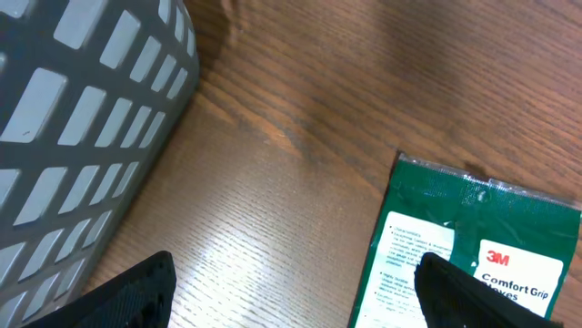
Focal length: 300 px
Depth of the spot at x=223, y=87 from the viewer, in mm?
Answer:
240 mm
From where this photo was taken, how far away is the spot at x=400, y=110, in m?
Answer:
0.234 m
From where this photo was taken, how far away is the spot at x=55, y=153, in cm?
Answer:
11.4 cm
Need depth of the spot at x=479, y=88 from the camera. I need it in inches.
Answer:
9.1 in
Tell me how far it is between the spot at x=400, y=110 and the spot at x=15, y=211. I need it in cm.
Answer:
23.4 cm
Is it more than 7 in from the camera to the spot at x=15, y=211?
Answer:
no
